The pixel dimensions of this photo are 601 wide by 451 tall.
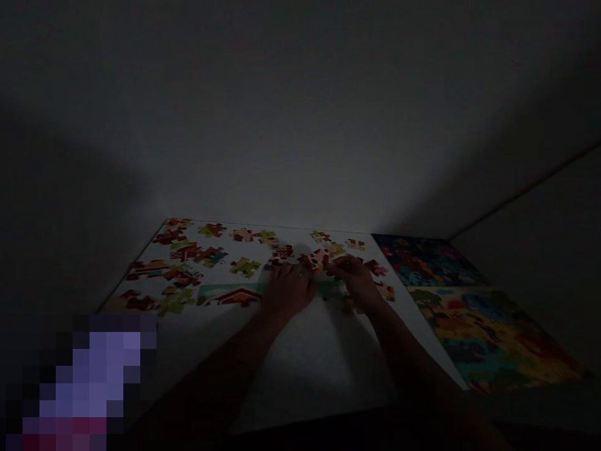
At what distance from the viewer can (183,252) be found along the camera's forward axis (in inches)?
16.30

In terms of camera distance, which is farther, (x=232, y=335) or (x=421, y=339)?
(x=421, y=339)

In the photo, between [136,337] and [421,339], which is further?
[421,339]

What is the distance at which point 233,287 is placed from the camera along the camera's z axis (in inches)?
14.66

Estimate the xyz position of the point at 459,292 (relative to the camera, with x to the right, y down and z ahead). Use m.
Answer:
(0.412, 0.232, 0.506)

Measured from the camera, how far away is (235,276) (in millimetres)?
391

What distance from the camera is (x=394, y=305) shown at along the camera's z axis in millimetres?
417

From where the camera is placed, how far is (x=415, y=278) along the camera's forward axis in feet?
1.670

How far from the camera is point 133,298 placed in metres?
0.319

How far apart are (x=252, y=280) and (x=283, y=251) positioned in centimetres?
12.0

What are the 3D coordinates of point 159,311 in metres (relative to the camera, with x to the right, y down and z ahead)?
(-0.226, 0.182, 0.310)

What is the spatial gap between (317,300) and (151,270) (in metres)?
0.324

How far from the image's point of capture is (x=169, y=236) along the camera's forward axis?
1.450 feet

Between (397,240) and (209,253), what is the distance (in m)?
0.565

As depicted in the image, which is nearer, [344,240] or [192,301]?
[192,301]

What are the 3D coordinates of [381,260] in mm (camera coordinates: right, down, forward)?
(223, 129, 536)

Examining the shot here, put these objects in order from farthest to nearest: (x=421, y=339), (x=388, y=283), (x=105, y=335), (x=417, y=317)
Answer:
(x=388, y=283) → (x=417, y=317) → (x=421, y=339) → (x=105, y=335)

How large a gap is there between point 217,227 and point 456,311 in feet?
2.075

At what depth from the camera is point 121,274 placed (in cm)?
34.4

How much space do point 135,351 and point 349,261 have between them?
1.267 ft

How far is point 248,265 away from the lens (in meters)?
0.420

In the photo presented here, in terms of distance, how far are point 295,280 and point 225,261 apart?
0.159 meters

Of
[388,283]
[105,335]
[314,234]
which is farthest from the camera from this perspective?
[314,234]
